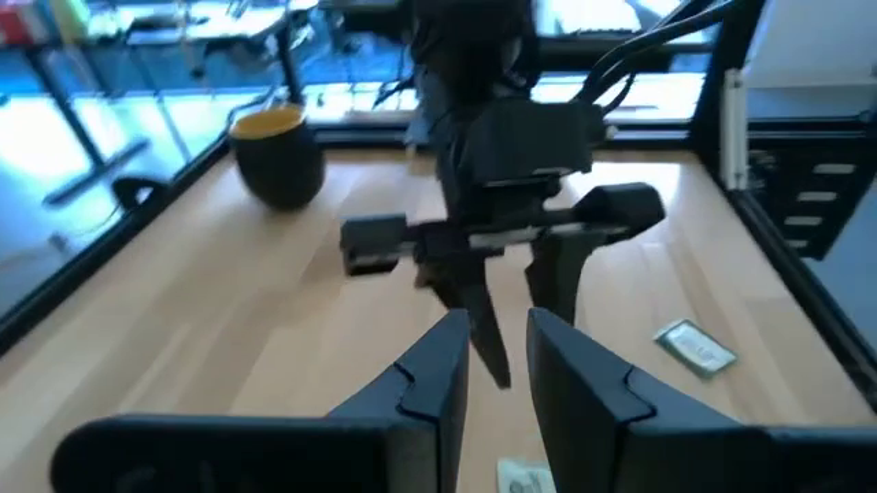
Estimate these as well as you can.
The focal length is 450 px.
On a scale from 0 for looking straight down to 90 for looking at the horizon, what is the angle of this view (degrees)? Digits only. 52
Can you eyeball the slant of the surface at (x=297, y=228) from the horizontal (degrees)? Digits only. 0
